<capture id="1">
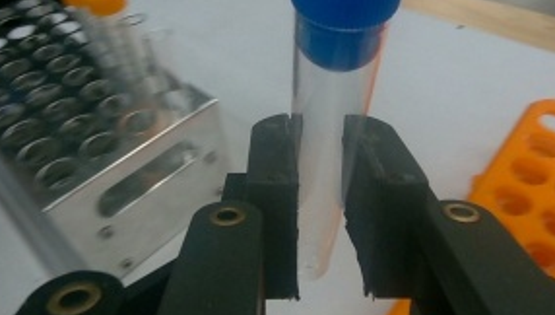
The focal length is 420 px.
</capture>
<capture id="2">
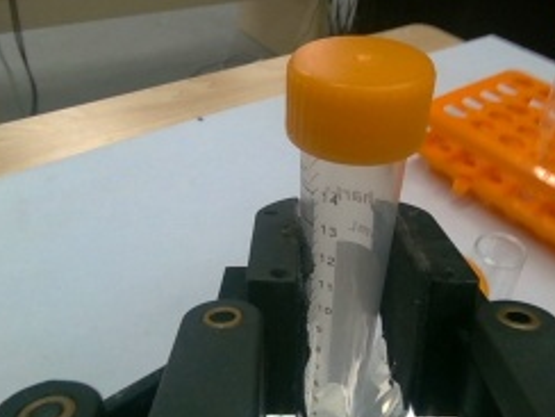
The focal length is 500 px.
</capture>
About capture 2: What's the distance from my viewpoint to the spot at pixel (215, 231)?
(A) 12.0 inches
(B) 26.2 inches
A
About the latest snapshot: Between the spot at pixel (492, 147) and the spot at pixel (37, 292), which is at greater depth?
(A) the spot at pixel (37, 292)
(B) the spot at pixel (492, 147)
B
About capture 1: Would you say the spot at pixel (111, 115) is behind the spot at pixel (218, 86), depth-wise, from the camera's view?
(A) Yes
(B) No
B
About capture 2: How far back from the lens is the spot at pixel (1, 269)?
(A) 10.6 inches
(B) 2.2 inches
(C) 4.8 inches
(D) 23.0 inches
A
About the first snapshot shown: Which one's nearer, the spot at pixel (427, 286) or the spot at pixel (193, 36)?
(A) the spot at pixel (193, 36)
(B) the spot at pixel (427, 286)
B
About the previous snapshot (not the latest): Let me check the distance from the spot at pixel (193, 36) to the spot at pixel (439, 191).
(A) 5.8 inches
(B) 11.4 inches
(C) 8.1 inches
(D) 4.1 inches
B
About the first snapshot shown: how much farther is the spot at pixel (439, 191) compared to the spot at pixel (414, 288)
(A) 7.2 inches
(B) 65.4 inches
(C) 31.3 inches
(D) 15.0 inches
A
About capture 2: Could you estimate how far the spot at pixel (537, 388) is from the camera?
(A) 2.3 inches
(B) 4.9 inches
A
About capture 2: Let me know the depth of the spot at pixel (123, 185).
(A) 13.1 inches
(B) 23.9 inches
A
